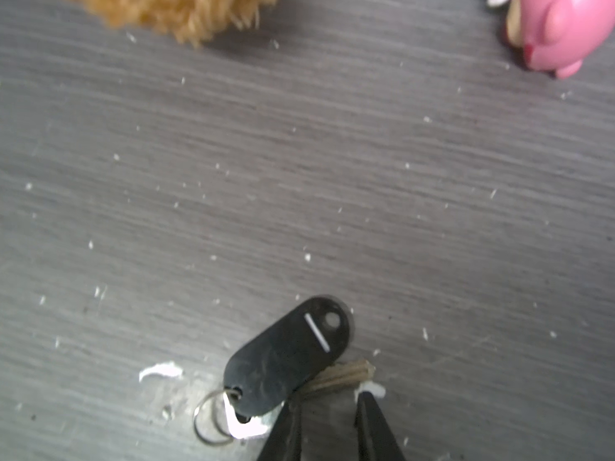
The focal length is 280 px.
When listing objects in order starting from the image's right edge, does the pink pig come after or before the gripper? Answer: before
Someone told to hand over the left one of the black oblong fob and the pink pig, as seen in this photo, gives the black oblong fob. Was that wrong? Answer: no
